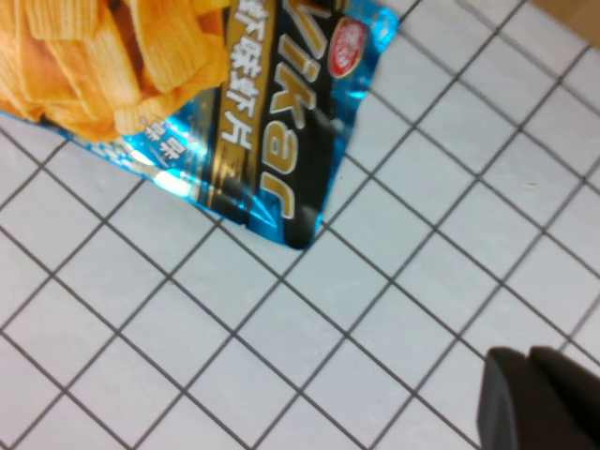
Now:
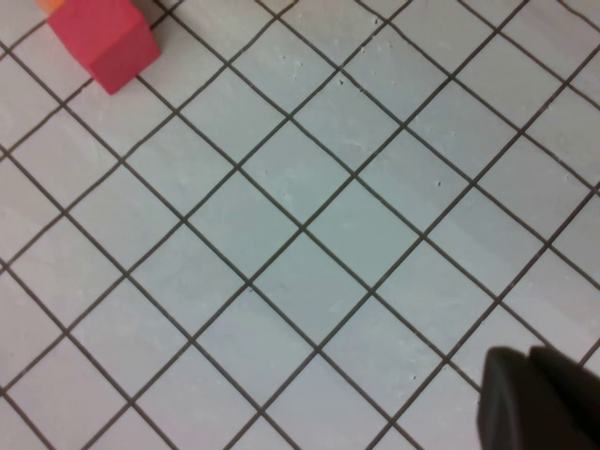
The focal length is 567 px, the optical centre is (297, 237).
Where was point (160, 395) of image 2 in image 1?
[92, 382]
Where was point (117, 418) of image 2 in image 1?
[53, 406]
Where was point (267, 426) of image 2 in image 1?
[191, 403]
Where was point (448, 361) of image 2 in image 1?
[349, 336]
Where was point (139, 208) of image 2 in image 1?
[61, 211]
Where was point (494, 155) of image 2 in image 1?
[389, 148]
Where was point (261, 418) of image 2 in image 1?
[184, 397]
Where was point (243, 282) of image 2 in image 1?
[163, 276]
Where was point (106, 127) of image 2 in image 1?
[24, 134]
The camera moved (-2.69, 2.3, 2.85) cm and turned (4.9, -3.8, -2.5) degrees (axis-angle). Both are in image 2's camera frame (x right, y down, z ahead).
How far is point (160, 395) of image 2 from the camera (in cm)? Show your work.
Match in image 1: (92, 382)
Lens distortion: small
Without the rotation = (92, 382) rotated by (-4.9, 3.8, 2.5) degrees = (122, 423)
Shift in x = 122 - 160 = -38 px
Pixels from centre = 122 - 297 = -175 px
Depth = (focal length × move right - pixels from centre × move ahead) / shift = (567 × (-2.69) - (-175) × 2.85) / (-38) = (-1525.23 - (-498.75)) / (-38) = -1026.48 / (-38) = 27.0 cm
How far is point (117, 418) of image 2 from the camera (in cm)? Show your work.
Match in image 1: (53, 406)
Lens distortion: small
Without the rotation = (53, 406) rotated by (-4.9, 3.8, 2.5) degrees = (82, 445)
Shift in x = 82 - 117 = -35 px
Pixels from centre = 82 - 297 = -215 px
Depth = (focal length × move right - pixels from centre × move ahead) / shift = (567 × (-2.69) - (-215) × 2.85) / (-35) = (-1525.23 - (-612.75)) / (-35) = -912.48 / (-35) = 26.1 cm
